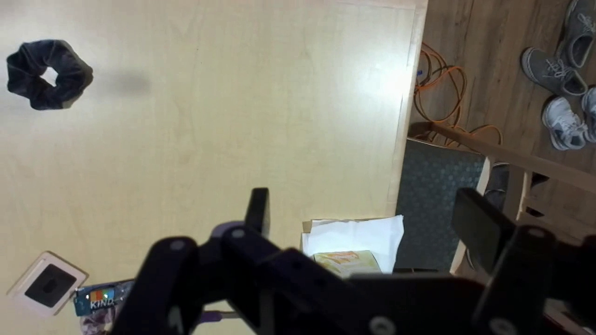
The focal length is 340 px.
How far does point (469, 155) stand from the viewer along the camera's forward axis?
1017 millimetres

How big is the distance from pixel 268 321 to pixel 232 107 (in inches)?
19.39

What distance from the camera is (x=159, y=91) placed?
538mm

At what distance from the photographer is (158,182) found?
1.905 feet

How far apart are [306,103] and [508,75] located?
1.26 m

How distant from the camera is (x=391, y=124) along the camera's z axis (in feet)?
1.98

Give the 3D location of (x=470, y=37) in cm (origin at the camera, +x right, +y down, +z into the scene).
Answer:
(68.6, -52.5, 137.3)

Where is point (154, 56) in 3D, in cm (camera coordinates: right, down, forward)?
(-22.2, -17.2, 52.2)

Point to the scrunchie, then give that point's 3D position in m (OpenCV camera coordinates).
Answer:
(72, 76), at (-0.334, -0.135, 0.502)

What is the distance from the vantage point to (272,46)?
0.54 metres

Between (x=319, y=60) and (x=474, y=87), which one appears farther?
(x=474, y=87)

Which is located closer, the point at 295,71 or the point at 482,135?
the point at 295,71

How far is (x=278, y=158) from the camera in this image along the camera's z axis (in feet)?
1.96

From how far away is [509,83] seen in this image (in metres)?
1.46

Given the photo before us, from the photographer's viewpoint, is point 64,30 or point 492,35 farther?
point 492,35

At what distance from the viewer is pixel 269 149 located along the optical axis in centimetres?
58.8

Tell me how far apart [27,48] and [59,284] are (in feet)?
1.29

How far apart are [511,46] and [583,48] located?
31.1 cm
